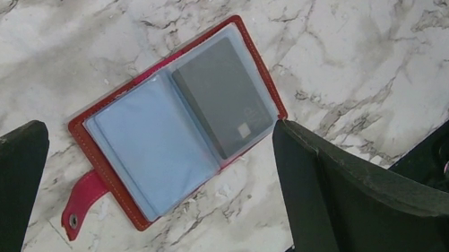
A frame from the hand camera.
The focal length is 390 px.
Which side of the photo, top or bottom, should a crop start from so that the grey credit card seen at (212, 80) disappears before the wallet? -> top
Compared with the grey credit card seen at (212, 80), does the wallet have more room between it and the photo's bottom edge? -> no
